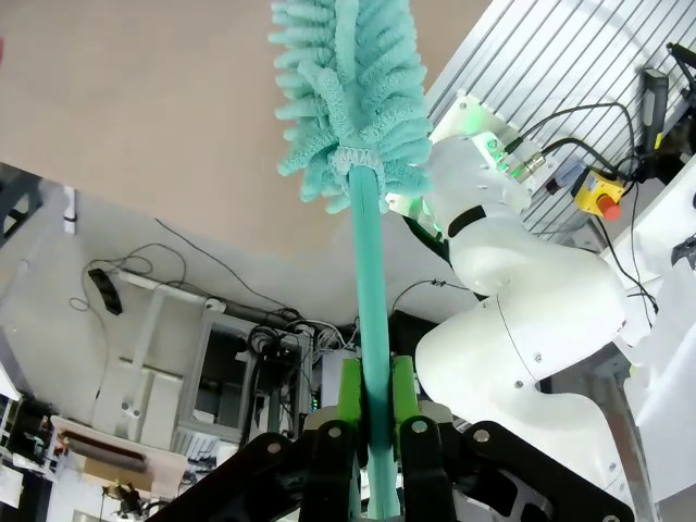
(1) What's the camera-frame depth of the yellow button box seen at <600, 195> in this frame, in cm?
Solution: 62.6 centimeters
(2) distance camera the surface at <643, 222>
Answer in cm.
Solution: 61.0 centimeters
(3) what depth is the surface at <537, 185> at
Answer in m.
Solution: 0.666 meters
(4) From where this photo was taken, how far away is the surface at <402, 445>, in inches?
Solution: 3.8 inches
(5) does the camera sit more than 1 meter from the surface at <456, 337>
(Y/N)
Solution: N
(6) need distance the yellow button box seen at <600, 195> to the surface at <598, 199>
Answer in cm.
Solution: 1.0 centimeters
